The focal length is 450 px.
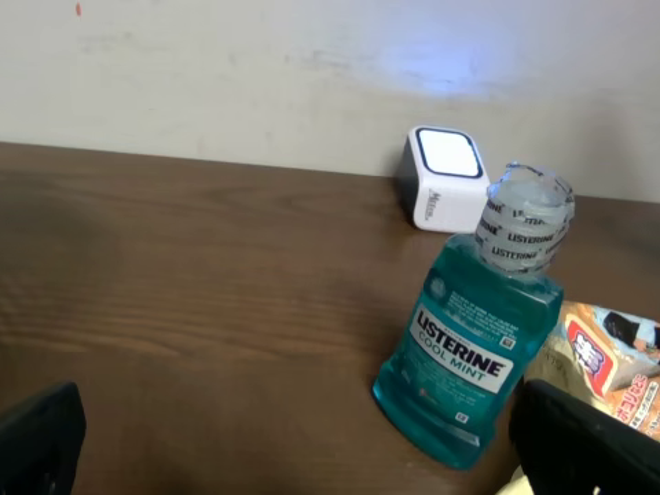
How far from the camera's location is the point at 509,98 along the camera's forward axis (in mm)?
615

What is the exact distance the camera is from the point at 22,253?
37.1 centimetres

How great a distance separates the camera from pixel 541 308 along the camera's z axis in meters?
0.217

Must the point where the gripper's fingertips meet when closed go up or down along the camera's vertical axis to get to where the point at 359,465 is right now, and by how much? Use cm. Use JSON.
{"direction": "down", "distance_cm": 9.8}

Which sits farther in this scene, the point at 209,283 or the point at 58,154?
the point at 58,154

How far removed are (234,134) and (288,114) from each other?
0.075m

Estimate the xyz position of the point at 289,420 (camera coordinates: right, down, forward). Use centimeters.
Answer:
(-2.7, 11.2, 28.8)

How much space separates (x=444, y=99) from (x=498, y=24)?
104 millimetres

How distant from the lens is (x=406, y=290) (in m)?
0.429

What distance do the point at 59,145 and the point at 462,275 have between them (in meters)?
0.554

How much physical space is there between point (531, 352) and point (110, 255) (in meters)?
0.343

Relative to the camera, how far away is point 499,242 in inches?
8.38

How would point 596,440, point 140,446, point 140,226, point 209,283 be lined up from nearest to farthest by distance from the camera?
point 596,440 → point 140,446 → point 209,283 → point 140,226

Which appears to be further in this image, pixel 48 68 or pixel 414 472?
pixel 48 68

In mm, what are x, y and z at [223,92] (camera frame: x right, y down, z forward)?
(-135, -195, 553)

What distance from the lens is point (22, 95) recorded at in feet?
1.706

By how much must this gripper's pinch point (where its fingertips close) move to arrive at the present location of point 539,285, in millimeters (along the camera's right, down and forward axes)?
(109, -16, 127)

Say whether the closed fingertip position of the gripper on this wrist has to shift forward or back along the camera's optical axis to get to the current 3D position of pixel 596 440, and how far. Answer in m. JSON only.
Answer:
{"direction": "back", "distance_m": 0.024}

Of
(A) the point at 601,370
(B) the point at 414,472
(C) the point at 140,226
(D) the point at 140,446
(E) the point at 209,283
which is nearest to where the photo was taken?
(D) the point at 140,446

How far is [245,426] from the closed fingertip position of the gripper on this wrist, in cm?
20.3

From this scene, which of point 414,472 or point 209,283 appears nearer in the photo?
point 414,472

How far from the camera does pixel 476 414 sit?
0.258m

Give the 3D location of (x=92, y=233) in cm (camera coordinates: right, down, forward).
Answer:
(-23.0, -1.4, 41.4)

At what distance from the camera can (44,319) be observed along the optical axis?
12.37 inches

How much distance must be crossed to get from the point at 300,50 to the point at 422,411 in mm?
440

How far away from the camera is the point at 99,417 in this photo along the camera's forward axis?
0.857ft

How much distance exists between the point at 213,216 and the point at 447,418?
12.46 inches
